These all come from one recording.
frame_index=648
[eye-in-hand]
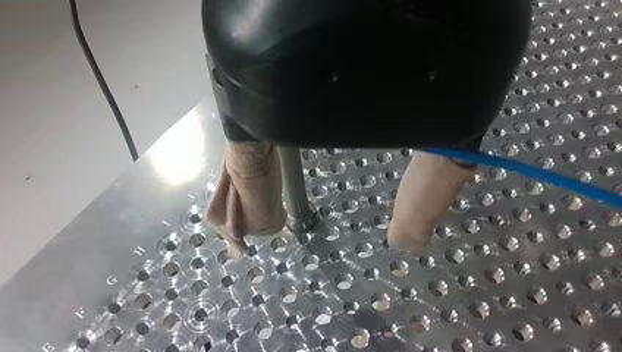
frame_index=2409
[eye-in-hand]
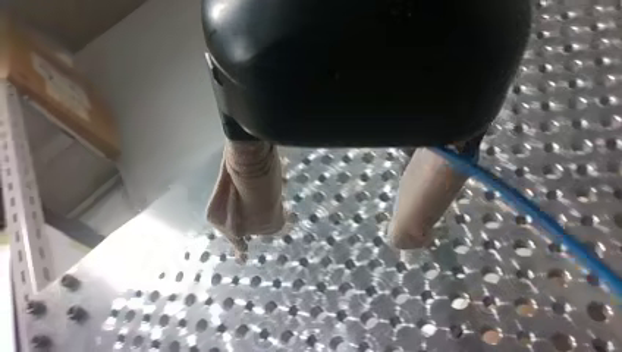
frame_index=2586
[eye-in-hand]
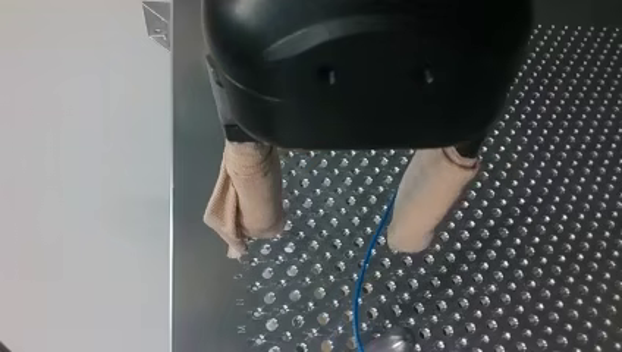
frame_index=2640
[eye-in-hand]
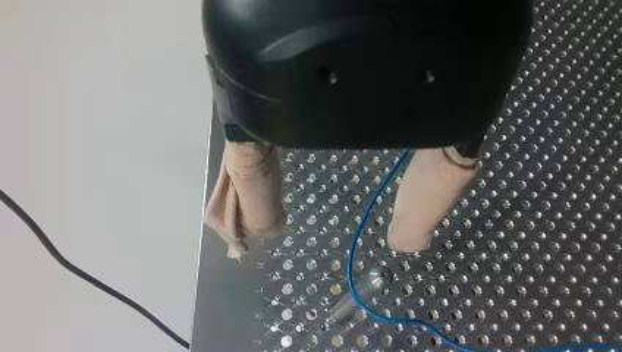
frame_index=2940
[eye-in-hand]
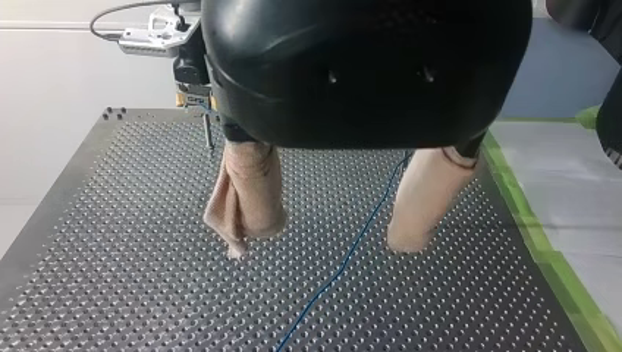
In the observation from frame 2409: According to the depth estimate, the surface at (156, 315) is 27.4 cm from the camera.
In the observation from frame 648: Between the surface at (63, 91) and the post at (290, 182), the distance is 144.1 cm.
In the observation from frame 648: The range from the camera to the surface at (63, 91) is 138.9 cm.
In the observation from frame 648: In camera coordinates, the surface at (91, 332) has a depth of 21.5 cm.
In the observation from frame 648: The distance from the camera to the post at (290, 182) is 21.0 cm.
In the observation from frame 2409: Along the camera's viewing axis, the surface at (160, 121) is 157.3 cm out.
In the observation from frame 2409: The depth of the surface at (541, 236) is 21.1 cm.
